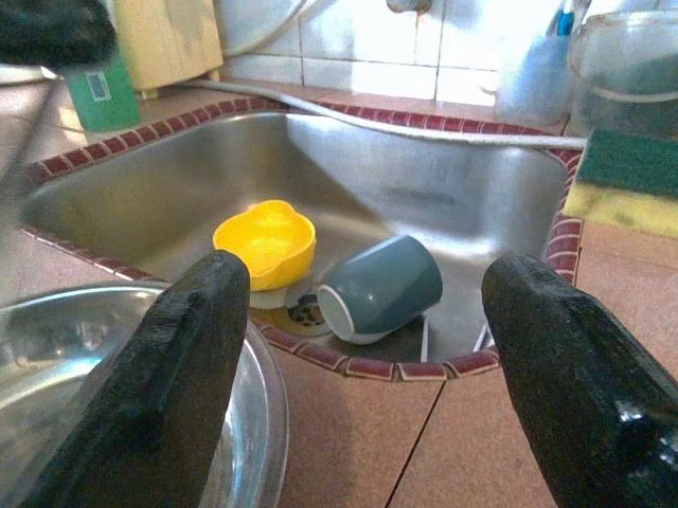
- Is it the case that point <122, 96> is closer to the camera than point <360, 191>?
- yes
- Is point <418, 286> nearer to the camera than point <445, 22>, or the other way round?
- The nearer one is point <418, 286>.
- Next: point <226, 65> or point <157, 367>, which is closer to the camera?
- Point <157, 367>, by the look of it.
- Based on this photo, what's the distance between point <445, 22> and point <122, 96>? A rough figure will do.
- It's about 35 centimeters.
